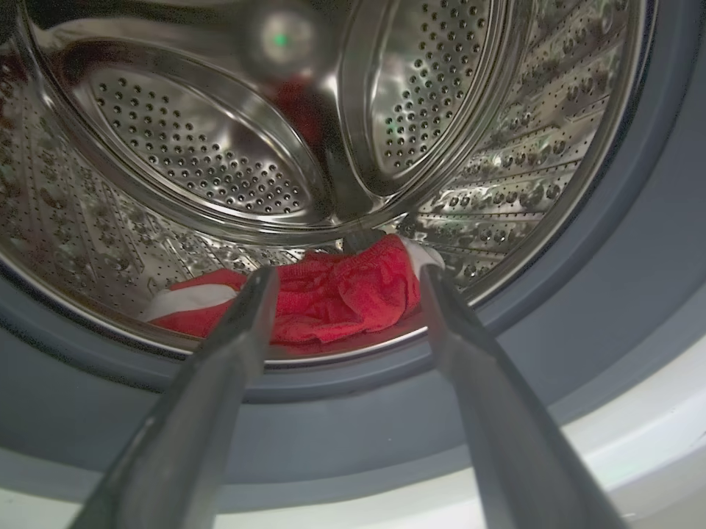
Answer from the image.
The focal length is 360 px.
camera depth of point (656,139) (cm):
16
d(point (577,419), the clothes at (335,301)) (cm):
18
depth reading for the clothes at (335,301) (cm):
30
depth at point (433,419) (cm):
21
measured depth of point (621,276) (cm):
18
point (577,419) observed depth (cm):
18
